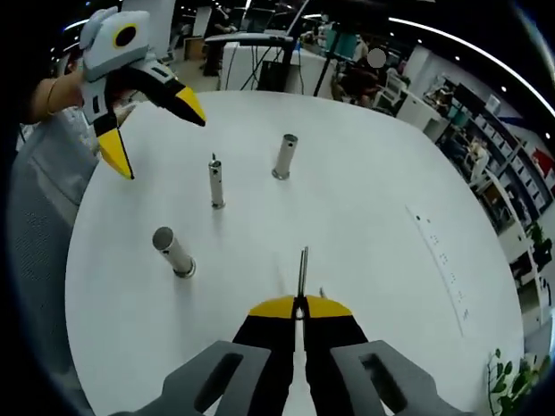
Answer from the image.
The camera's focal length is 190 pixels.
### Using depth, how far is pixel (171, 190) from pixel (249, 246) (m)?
0.133m.

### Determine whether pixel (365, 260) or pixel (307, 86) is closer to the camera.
Pixel (365, 260).

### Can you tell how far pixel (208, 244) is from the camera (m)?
0.194m.

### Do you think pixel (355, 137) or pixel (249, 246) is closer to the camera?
Pixel (249, 246).

